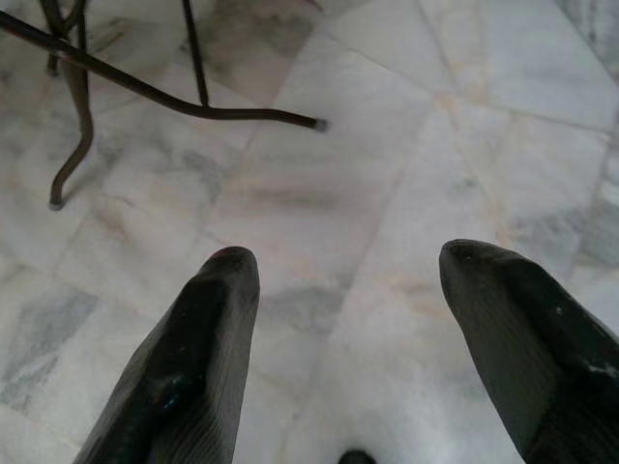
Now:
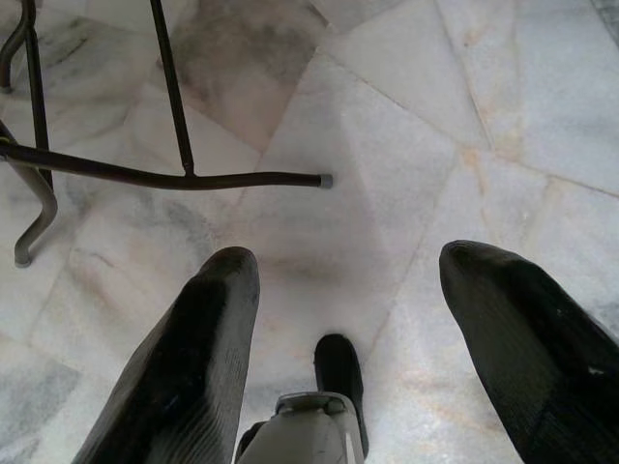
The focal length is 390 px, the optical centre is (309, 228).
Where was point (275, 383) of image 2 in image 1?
[274, 294]
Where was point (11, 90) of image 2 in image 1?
[57, 75]
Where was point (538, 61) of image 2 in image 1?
[498, 28]
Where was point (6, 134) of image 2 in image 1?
[63, 36]
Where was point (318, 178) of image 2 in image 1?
[315, 121]
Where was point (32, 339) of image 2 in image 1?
[58, 271]
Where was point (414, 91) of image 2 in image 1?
[395, 55]
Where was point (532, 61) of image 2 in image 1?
[493, 28]
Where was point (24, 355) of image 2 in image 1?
[50, 285]
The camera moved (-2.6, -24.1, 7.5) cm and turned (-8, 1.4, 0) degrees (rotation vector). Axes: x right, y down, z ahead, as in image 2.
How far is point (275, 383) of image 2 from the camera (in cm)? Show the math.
Same point in image 1: (274, 294)
Lens distortion: small
With the camera's turn undone = (274, 294) rotated by (8, -1.4, 0) degrees = (265, 239)
Shift in y = 239 - 383 = -144 px
Pixels from centre = 239 - 228 = 11 px
Depth = (focal length * move down - pixels from centre * move ahead) / shift = (390 * (-24.1) - 11 * 7.5) / (-144) = (-9399 - 82.5) / (-144) = -9481.5 / (-144) = 65.8 cm
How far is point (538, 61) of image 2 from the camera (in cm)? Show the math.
Same point in image 1: (498, 28)
Lens distortion: small
With the camera's turn undone = (498, 28) rotated by (8, -1.4, 0) degrees = (502, -44)
Shift in y = -44 - 61 = -105 px
Pixels from centre = -44 - 228 = -272 px
Depth = (focal length * move down - pixels from centre * move ahead) / shift = (390 * (-24.1) - (-272) * 7.5) / (-105) = (-9399 - (-2040)) / (-105) = -7359 / (-105) = 70.1 cm
